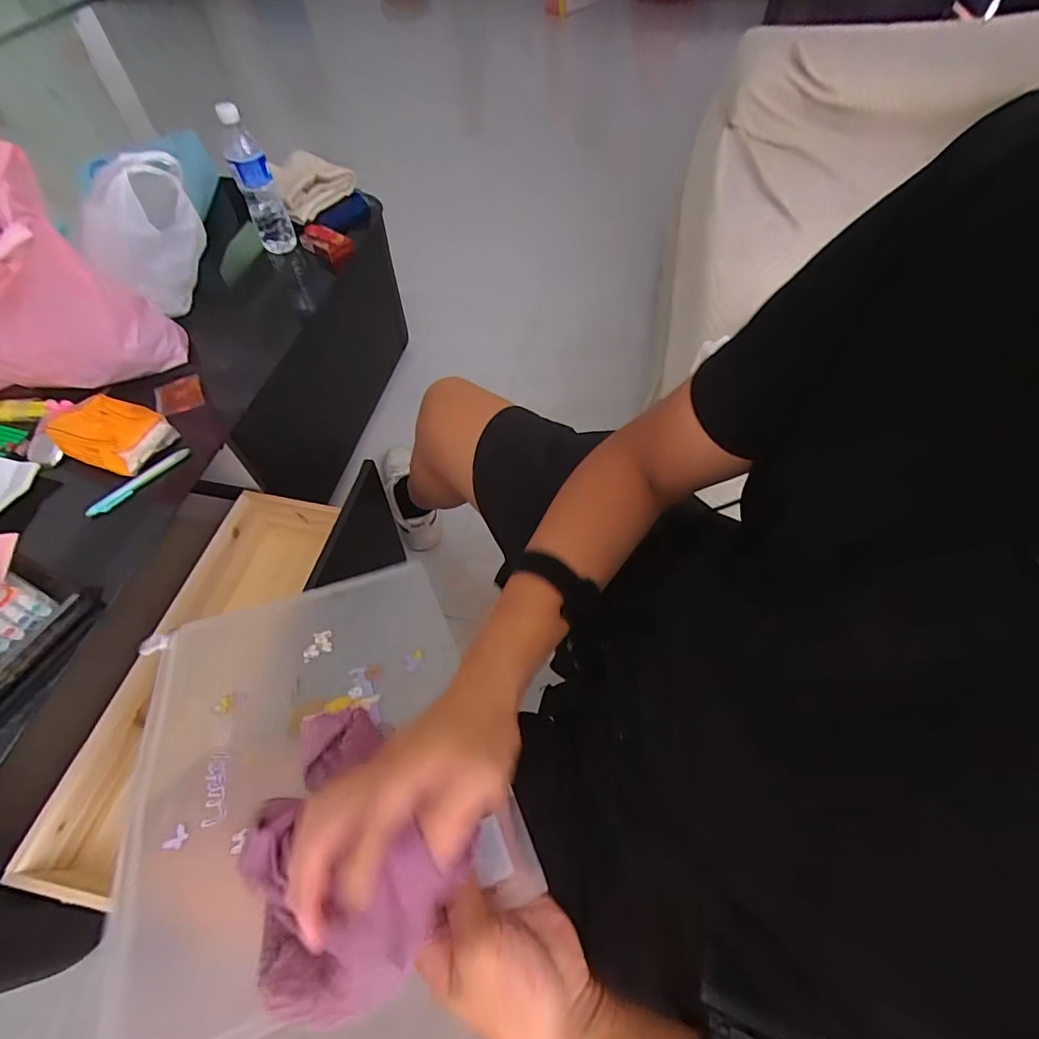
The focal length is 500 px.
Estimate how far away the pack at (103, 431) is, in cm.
67.0
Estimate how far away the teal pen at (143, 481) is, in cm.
66.3
